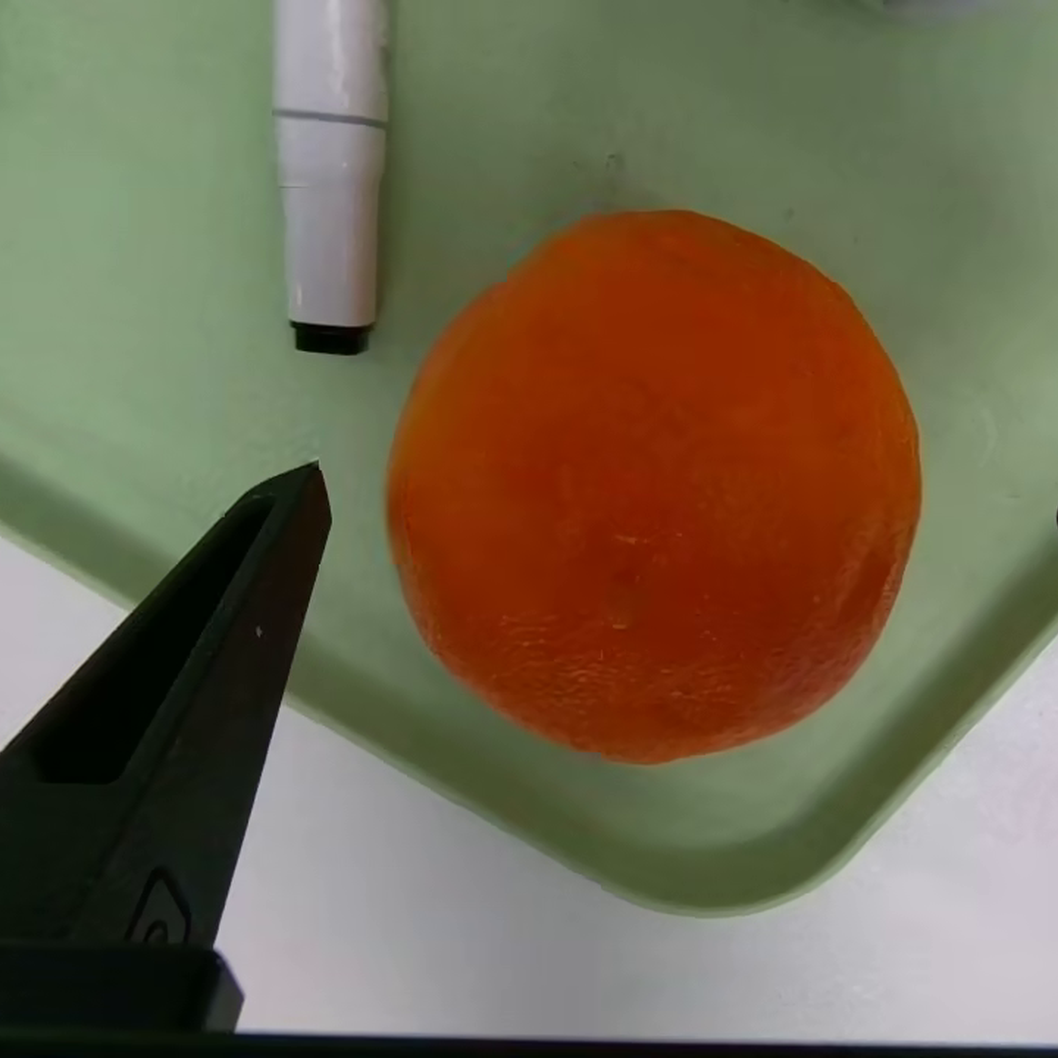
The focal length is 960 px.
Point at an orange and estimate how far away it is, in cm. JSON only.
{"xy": [656, 472], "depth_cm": 10.1}
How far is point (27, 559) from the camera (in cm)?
19.0
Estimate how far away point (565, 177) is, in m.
0.16
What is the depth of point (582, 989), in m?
0.22
